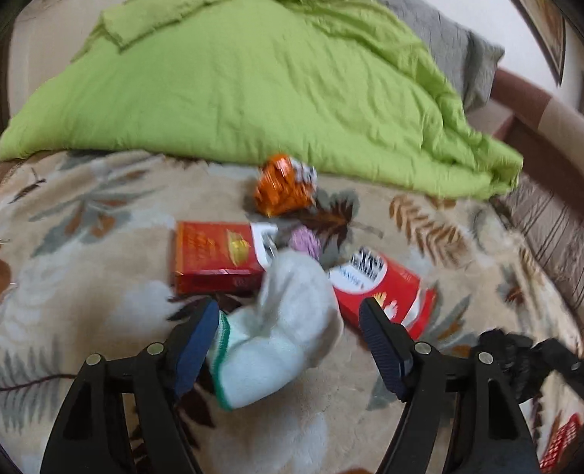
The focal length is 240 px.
I want to know how far point (x=165, y=120) is from the camera. Give it in centimetres. Digits only. 25.0
Depth reading at point (x=426, y=281), in centimetres? Digits only. 22.4
Estimate the distance that separates point (x=426, y=281) and point (x=275, y=306). Give it in centimetres. Digits only. 18.5
What distance separates point (x=275, y=306) from the camera, in centimetres? Digits only. 12.6
How far is point (x=464, y=199) located from point (x=165, y=120), in centimetres? Digits only. 62.3
What is the depth value of point (x=120, y=132), in centimetres? Digits only. 23.2
From the camera's point of view, is point (x=119, y=339) more than 6 cm away? Write 1 for yes and 0 for no. 1
Tell me how far into the scene point (x=291, y=262) sits, measured from the camera. Give it in centimetres. Digits only. 14.2
